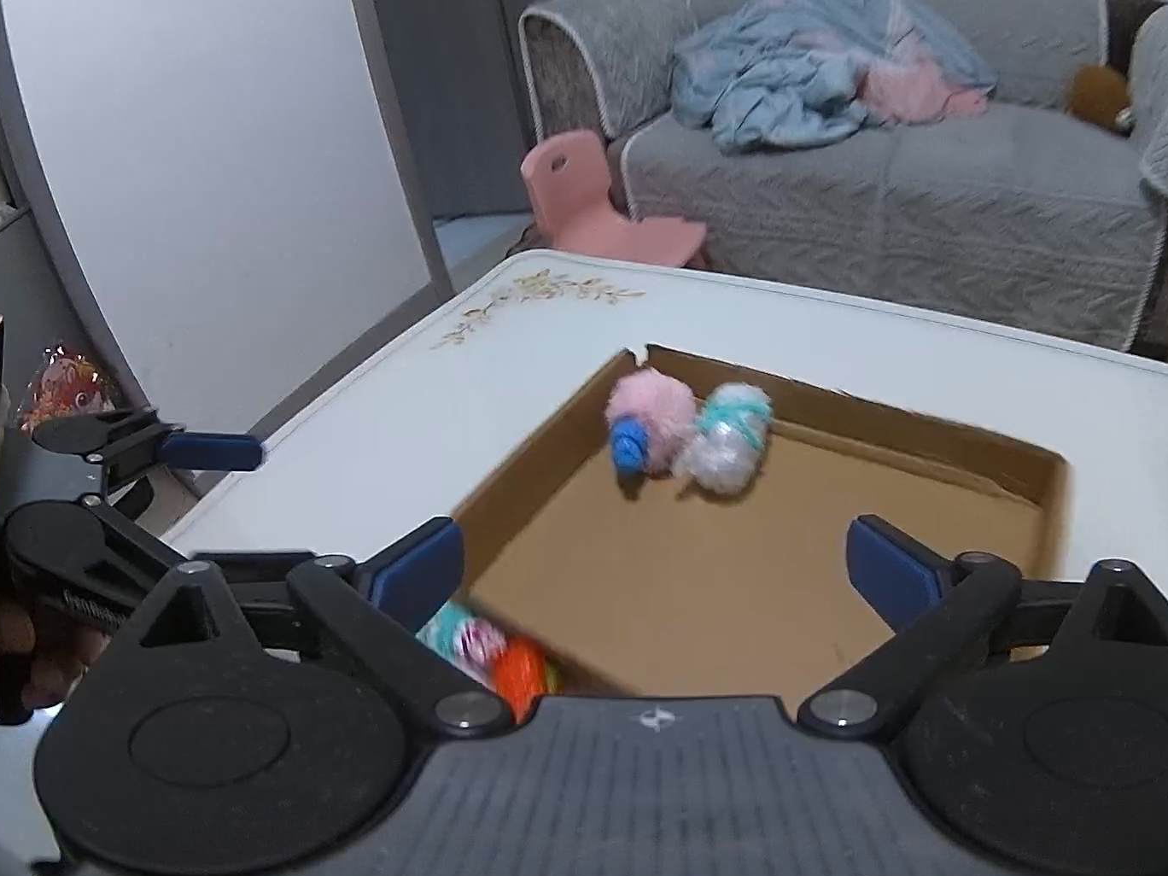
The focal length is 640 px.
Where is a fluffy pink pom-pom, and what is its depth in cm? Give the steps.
Pixel: (652, 398)
Edges: (614, 388), (686, 442)
Size in the image = √((686 - 614)² + (442 - 388)²) = 90 px
Real size ≈ 6.2 cm
Distance from the camera = focal length × real size / size in the image = 640 × 6.2 / 90 = 44.1 cm
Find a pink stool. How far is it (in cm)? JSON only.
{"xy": [567, 174], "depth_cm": 127.4}
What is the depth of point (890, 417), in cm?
38.9
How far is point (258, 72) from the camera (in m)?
1.082
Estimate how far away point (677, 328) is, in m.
0.583
